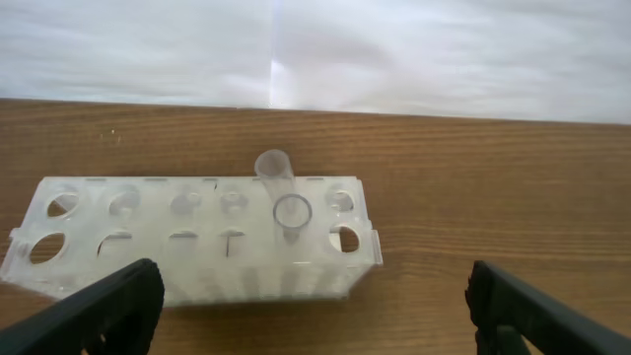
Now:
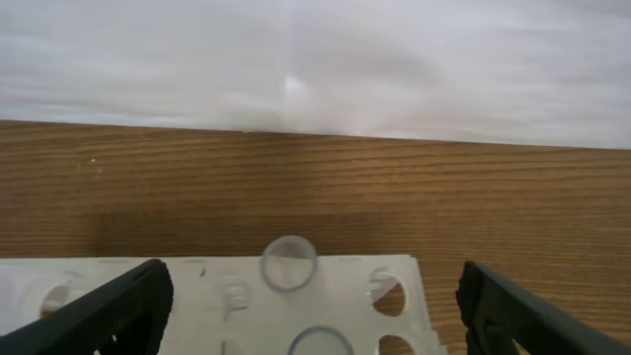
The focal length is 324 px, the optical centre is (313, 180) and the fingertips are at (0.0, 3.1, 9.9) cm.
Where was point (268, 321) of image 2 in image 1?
[258, 216]
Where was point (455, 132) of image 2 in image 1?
[410, 107]
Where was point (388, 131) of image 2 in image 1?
[356, 106]
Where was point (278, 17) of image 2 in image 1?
[263, 14]
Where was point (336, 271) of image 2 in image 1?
[305, 186]
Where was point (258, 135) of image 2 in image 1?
[249, 111]
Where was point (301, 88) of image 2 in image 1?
[283, 71]
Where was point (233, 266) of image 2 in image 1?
[235, 182]
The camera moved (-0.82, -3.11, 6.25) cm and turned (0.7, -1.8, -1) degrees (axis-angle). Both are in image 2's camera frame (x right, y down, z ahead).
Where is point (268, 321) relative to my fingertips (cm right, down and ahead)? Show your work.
Same point in image 1: (258, 216)
Lens distortion: small
Corrected for the turn = (258, 216) rotated by (-0.7, 1.8, 1) degrees = (268, 219)
Parallax in y = 219 - 321 = -102 px
Pixels from centre = 219 - 180 = 39 px
Depth = (focal length * move down - pixels from centre * move ahead) / parallax = (324 * (-3.11) - 39 * 6.25) / (-102) = (-1007.64 - 243.75) / (-102) = -1251.39 / (-102) = 12.3 cm
Right of the camera = (x - centre x) * depth / focal length = (268 - 313) * 12.3 / 324 = -1.7 cm
Down from the camera = (y - centre y) * depth / focal length = (321 - 180) * 12.3 / 324 = 5.4 cm
From the fingertips = (right, down, depth) - fingertips = (-1.7, 5.4, 12.3) - (0.0, 3.1, 9.9) = (-1.7, 2.3, 2.4) cm
If I closed now, would that point be between the fingertips? no
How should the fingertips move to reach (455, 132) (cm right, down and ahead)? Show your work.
Same point in image 1: (410, 107)
Lens distortion: small
Corrected for the turn = (410, 107) rotated by (-0.7, 1.8, 1) degrees = (422, 112)
Parallax in x = 422 - 455 = -33 px
Pixels from centre = 422 - 313 = 109 px
Depth = (focal length * move right - pixels from centre * move ahead) / parallax = (324 * (-0.82) - 109 * 6.25) / (-33) = (-265.68 - 681.25) / (-33) = -946.93 / (-33) = 28.7 cm
Right of the camera = (x - centre x) * depth / focal length = (455 - 313) * 28.7 / 324 = 12.6 cm
Down from the camera = (y - centre y) * depth / focal length = (132 - 180) * 28.7 / 324 = -4.3 cm
From the fingertips = (right, down, depth) - fingertips = (12.6, -4.3, 28.7) - (0.0, 3.1, 9.9) = (12.6, -7.4, 18.8) cm
If I closed now, would that point be between the fingertips? no
